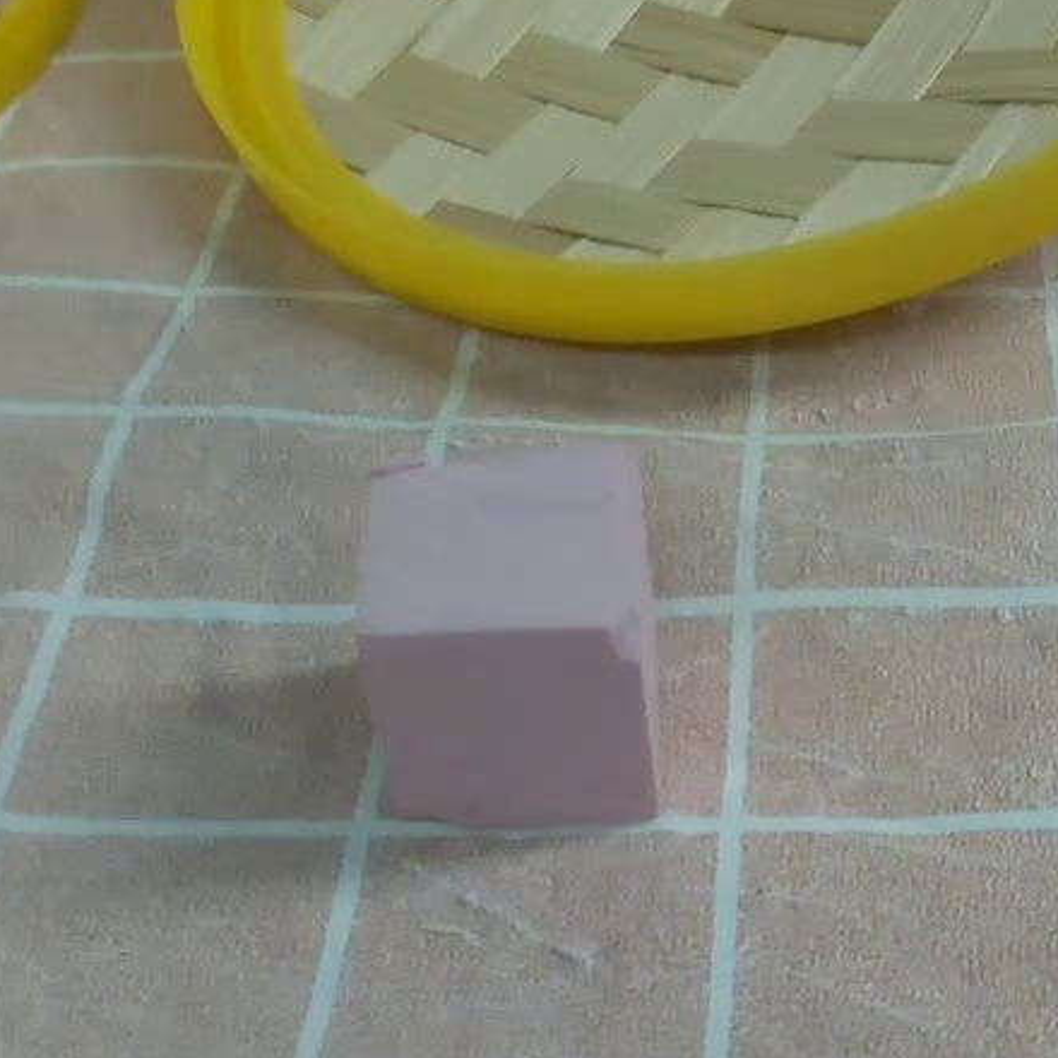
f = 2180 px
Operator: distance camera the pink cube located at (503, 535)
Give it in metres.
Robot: Maybe 0.271 metres.
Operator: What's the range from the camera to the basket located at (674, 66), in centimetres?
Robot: Somewhere near 39.9 centimetres.
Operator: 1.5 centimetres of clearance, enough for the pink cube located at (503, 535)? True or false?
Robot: false
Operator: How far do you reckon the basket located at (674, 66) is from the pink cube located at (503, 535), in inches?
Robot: Somewhere around 6.3 inches.
